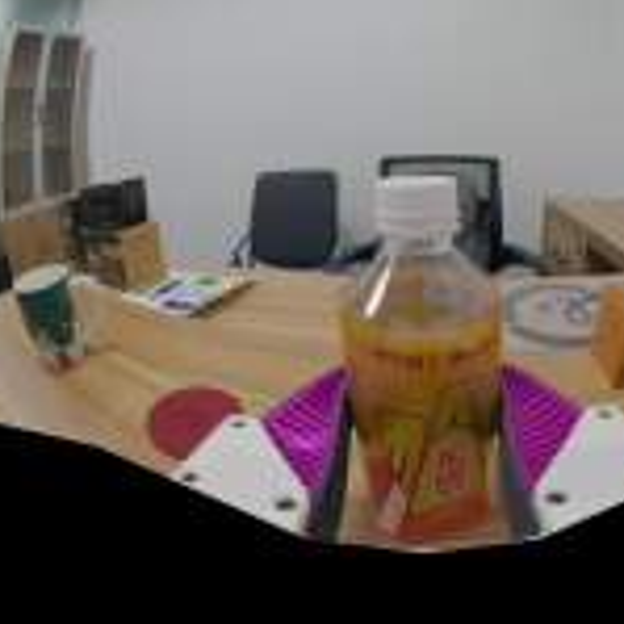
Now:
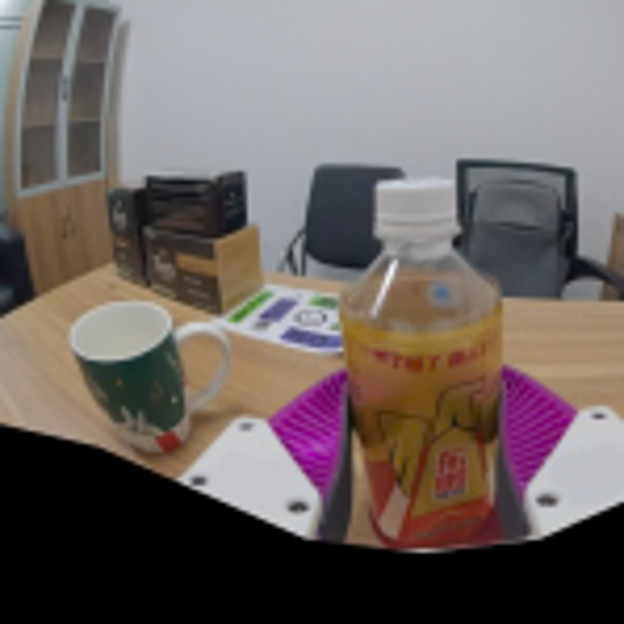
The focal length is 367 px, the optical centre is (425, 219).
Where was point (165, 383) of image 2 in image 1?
[58, 312]
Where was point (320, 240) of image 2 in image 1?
[263, 243]
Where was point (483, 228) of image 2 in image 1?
hidden
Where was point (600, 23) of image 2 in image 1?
[530, 12]
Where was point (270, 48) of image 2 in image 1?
[216, 64]
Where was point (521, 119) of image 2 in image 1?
[451, 114]
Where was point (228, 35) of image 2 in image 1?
[179, 55]
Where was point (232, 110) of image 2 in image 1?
[185, 126]
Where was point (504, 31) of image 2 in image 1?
[431, 29]
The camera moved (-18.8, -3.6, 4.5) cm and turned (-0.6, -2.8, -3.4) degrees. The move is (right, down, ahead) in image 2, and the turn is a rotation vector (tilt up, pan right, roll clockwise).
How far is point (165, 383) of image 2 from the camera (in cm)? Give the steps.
Same point in image 1: (58, 312)
Lens distortion: too large to triangulate
Depth by eye ≈ 16.9 cm
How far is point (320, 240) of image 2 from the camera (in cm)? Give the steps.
Same point in image 1: (263, 243)
Lens distortion: too large to triangulate
Depth by eye ≈ 134.8 cm
